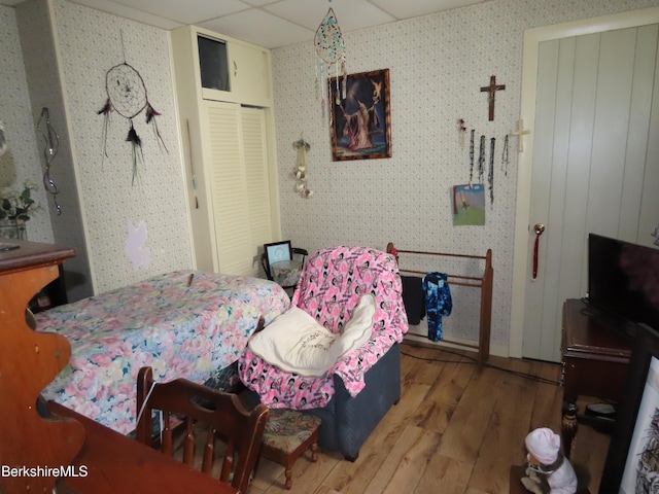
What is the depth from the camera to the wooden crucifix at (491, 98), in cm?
289.1
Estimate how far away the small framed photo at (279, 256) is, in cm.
380.1
